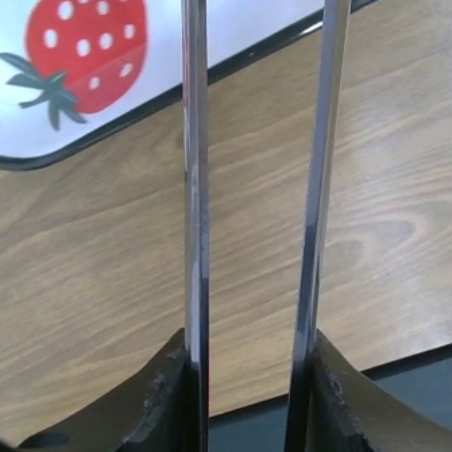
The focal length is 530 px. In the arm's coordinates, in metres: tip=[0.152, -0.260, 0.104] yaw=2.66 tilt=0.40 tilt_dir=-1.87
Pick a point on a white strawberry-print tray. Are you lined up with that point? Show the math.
White strawberry-print tray: pixel (24, 50)
Spot straight below the gripper: (267, 219)
Error right in the image ≈ -0.092 m
Error up in the image ≈ 0.069 m
Image right, in the arm's axes = (cos(yaw), sin(yaw)) = (cos(2.66), sin(2.66)) = (-0.886, 0.463)
Image up, in the arm's axes = (-sin(yaw), cos(yaw)) = (-0.463, -0.886)
Move = error right * image right + error up * image up = -0.092 * (-0.886, 0.463) + 0.069 * (-0.463, -0.886) = (0.050, -0.104) m
Target = tip + move = (0.152, -0.260) + (0.050, -0.104) = (0.202, -0.364) m
Distance to move = sqrt(0.050^2 + (-0.104)^2) = 0.115 m
Lined up (within 0.02 m)? 0.115 >= 0.02, so no
